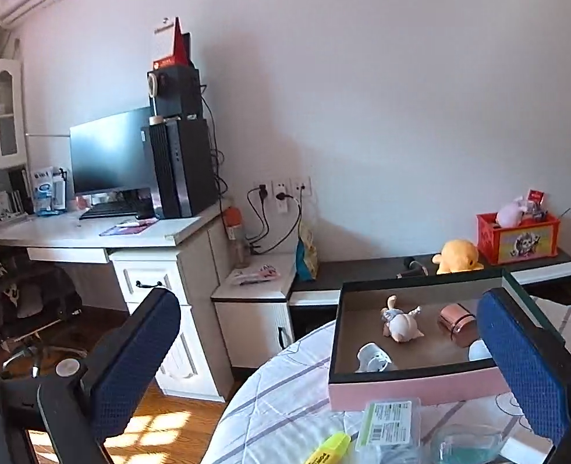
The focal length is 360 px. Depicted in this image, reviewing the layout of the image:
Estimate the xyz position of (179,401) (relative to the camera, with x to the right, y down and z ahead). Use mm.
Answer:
(-460, 726, 1360)

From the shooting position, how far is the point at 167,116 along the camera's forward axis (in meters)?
1.287

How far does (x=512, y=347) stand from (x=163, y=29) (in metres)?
1.538

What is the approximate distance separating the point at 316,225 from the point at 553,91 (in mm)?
1270

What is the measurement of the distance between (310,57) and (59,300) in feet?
5.341

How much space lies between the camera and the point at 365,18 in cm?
129.0

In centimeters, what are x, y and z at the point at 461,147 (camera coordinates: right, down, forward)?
(74.2, -34.9, 135.9)

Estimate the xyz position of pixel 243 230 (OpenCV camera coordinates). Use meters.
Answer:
(-0.182, -0.006, 1.555)

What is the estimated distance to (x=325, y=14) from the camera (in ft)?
4.324

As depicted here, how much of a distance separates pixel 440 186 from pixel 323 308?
718mm

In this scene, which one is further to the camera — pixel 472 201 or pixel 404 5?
pixel 472 201

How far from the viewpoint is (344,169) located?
149.1 centimetres

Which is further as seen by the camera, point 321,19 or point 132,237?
point 321,19

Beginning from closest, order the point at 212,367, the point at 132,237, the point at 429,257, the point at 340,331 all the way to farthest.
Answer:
the point at 340,331 → the point at 132,237 → the point at 212,367 → the point at 429,257

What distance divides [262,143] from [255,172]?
0.439ft

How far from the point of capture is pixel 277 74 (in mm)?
1433

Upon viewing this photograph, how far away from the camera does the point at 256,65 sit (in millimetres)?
1438

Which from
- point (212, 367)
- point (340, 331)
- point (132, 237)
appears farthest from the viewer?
point (212, 367)

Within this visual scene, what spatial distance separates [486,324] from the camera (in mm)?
100

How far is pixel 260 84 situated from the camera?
1.459 meters

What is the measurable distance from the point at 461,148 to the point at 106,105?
1760mm

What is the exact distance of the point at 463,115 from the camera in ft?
4.330

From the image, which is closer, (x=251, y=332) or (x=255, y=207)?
(x=251, y=332)
